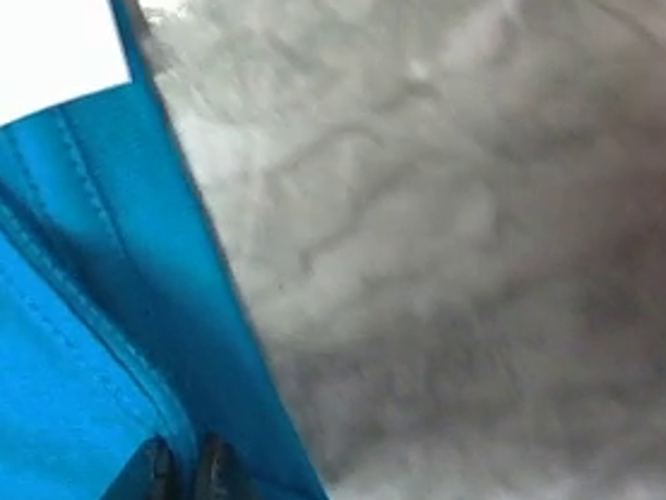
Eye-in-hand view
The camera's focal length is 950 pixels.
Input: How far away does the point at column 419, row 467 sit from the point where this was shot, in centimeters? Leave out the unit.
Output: 15.6
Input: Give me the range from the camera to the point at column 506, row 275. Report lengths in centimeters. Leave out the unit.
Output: 14.7
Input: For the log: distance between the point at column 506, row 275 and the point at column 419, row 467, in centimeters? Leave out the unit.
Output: 3.5
